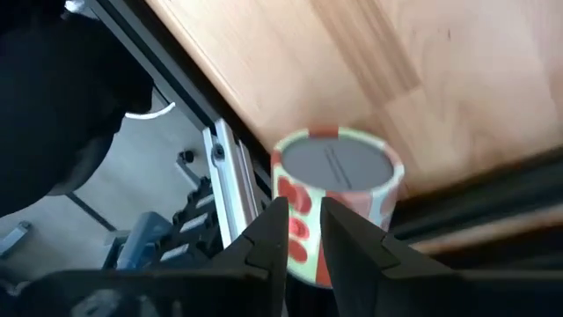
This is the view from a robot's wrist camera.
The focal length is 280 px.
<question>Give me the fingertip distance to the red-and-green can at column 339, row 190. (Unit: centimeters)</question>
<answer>1.7</answer>
